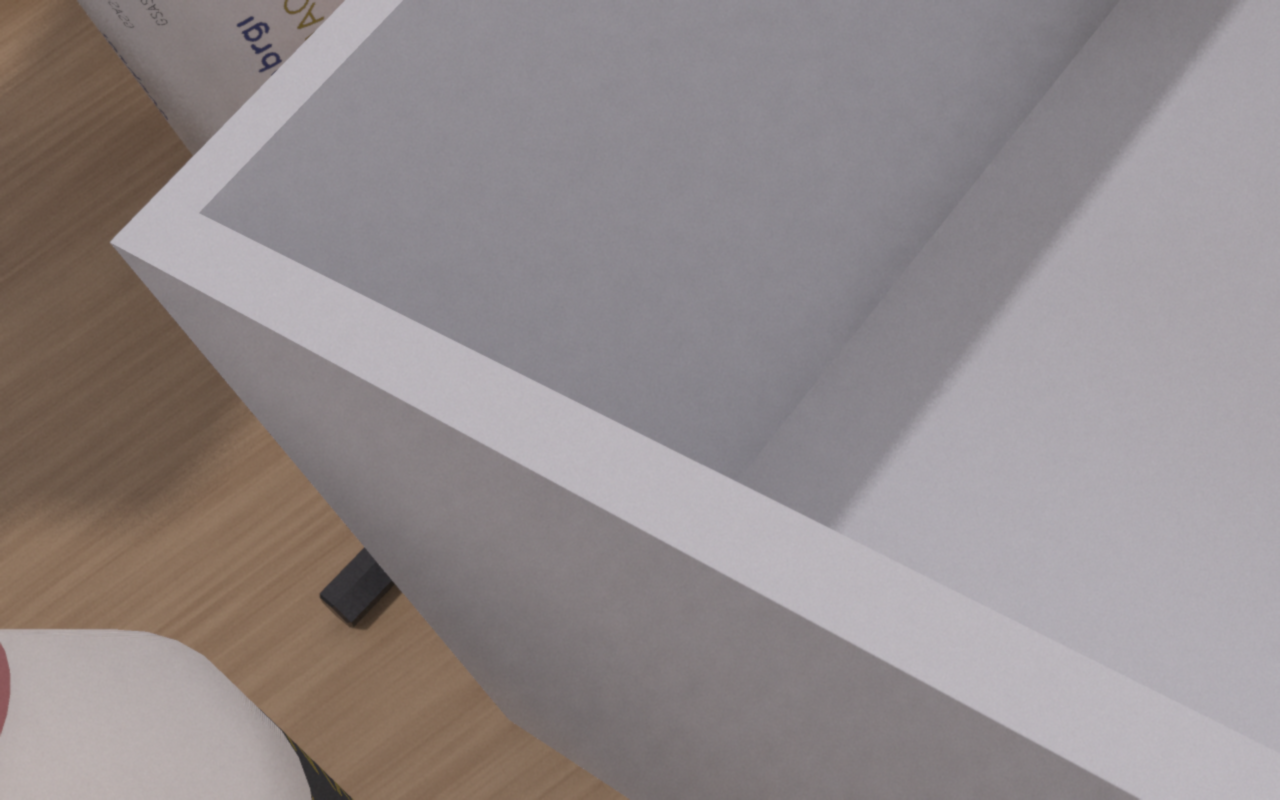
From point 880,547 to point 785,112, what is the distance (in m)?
0.069

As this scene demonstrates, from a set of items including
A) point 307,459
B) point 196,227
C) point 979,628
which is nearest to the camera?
point 979,628

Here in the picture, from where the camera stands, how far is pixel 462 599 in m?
0.260

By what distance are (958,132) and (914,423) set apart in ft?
0.176

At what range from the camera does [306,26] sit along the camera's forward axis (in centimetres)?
35.8

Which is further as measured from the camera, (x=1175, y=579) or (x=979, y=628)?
(x=1175, y=579)

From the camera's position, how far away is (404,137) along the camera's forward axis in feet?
0.802

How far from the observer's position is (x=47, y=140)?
459 millimetres

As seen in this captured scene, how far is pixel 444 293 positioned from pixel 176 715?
73mm

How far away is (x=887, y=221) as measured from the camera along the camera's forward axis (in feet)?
1.085

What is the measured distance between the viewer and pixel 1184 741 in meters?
0.147

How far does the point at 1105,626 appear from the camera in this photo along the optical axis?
286 mm

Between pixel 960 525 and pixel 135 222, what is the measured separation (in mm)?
139

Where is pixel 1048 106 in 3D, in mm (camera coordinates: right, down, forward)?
(73, -53, 352)

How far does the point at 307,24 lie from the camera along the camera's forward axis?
358 millimetres

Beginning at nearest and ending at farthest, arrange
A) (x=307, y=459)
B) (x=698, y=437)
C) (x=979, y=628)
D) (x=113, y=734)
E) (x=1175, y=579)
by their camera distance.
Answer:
(x=979, y=628)
(x=113, y=734)
(x=307, y=459)
(x=1175, y=579)
(x=698, y=437)

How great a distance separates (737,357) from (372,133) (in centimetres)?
9.1

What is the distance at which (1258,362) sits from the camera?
304 millimetres

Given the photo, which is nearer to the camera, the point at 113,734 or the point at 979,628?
the point at 979,628

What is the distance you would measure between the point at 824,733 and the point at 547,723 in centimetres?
11.0

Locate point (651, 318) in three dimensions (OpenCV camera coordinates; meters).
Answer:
(0.002, -0.012, 0.293)

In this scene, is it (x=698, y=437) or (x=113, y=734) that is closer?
(x=113, y=734)

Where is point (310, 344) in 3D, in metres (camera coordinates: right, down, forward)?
(-0.035, -0.006, 0.206)
